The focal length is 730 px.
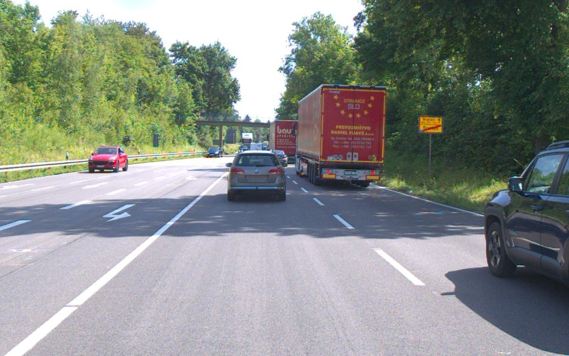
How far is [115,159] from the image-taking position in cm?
4930

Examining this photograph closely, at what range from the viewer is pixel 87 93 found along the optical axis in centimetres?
7762

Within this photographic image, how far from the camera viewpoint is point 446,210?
63.7 ft

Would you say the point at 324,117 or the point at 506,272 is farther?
the point at 324,117

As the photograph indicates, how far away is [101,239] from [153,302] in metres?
5.49

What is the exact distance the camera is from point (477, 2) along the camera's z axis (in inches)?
863

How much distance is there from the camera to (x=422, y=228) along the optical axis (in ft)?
48.3

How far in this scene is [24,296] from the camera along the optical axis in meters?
7.69

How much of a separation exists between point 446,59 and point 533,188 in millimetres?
19748

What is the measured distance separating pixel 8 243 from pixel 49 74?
70.2 m

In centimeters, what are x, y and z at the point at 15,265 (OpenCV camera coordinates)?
(-364, 112, 987)

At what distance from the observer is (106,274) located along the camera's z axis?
9.05 m

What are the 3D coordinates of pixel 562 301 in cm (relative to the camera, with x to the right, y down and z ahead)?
(293, 123, 778)

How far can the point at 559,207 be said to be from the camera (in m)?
7.59

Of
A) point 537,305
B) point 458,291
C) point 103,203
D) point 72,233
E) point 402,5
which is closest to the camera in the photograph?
point 537,305

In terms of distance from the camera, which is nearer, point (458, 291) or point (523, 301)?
point (523, 301)

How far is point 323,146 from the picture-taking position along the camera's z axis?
93.2 ft

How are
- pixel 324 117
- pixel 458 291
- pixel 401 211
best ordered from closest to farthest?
pixel 458 291 → pixel 401 211 → pixel 324 117

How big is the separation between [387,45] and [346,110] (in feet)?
67.1

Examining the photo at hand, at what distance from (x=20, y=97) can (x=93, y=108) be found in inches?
759

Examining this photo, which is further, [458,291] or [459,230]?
[459,230]

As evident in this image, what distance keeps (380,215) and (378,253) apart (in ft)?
20.7

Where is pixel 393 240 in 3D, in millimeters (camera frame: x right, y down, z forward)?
(1875, 1027, 12633)
